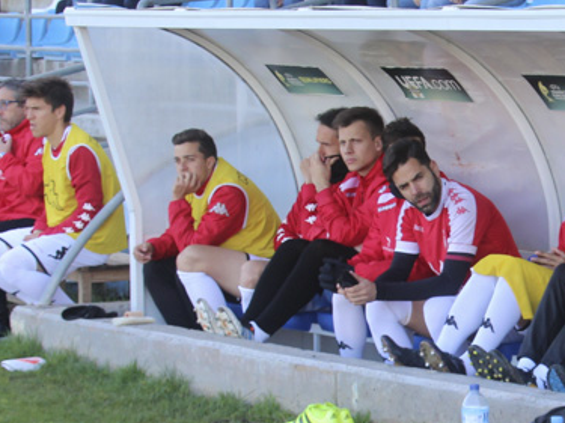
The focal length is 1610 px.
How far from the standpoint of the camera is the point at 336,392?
695 cm

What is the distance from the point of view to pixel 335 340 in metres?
8.81

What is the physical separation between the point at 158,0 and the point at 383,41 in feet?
8.07

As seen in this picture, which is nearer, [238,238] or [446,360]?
[446,360]

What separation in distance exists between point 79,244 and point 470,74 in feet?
8.38

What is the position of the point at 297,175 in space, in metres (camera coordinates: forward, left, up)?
(9.69, -0.09, 0.22)

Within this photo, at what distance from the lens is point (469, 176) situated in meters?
8.74

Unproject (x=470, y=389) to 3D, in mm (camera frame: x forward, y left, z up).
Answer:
(6058, -712, -676)

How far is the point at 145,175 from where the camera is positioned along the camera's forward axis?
913 cm

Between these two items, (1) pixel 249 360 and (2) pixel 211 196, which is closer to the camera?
(1) pixel 249 360

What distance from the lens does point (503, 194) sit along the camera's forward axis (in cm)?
856

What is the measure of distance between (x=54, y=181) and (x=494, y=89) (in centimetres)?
293

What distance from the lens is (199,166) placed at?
29.1ft

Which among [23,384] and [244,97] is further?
[244,97]

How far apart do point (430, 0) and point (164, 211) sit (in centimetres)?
450

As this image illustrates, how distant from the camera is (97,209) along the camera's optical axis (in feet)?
31.7

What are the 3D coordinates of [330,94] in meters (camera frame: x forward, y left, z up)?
(9.16, -0.27, 0.67)

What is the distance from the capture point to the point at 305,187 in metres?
8.85

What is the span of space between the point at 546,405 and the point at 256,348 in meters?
1.84

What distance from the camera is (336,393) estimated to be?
22.8 feet

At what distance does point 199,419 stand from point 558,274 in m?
1.70
